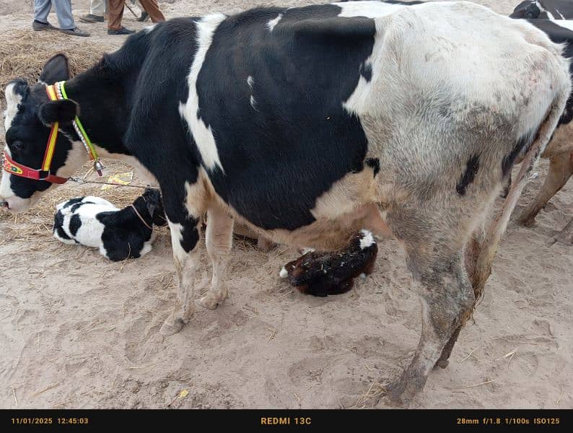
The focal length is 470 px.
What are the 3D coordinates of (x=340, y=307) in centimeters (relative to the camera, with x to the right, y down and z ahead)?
(50, 84, 435)

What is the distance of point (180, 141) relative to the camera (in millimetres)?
3203

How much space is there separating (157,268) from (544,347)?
3.61m

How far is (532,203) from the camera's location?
18.3 ft

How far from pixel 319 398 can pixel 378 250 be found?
2033 millimetres

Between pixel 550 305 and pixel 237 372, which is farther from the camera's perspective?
pixel 550 305

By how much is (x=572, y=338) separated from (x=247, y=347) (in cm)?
272

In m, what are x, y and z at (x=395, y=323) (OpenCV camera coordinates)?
(0.95, 0.93, 4.13)

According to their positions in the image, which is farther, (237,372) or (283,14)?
(237,372)

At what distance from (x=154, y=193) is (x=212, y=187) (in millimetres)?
1912

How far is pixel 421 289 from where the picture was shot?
9.72ft

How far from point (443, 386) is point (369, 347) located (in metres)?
0.64

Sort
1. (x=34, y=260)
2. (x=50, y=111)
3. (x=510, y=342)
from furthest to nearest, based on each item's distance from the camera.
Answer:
(x=34, y=260) > (x=510, y=342) > (x=50, y=111)

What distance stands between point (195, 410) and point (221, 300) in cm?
115

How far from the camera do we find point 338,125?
2.68 meters

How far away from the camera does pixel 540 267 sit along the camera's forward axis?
491cm

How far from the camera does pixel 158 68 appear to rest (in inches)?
126

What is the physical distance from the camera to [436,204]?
2686mm

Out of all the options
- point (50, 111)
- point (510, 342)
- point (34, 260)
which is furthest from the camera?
point (34, 260)

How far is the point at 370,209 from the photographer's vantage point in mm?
2982

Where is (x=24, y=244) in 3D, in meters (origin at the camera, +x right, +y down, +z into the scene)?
(-2.86, 0.30, 5.18)

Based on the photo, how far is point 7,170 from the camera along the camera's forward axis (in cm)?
383
